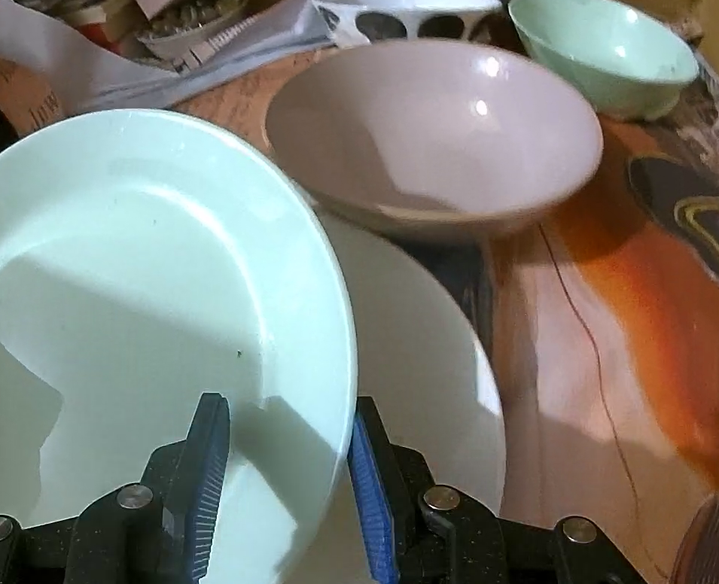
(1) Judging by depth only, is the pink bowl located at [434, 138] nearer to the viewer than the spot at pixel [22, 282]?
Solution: no
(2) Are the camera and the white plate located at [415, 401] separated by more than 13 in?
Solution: no
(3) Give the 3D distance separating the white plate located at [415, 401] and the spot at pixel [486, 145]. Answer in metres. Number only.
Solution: 0.159
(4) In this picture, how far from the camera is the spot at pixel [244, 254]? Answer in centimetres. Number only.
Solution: 13.3
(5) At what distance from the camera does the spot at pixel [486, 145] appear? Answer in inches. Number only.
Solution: 9.5
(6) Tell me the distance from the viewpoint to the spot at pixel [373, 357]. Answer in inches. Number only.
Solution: 6.1
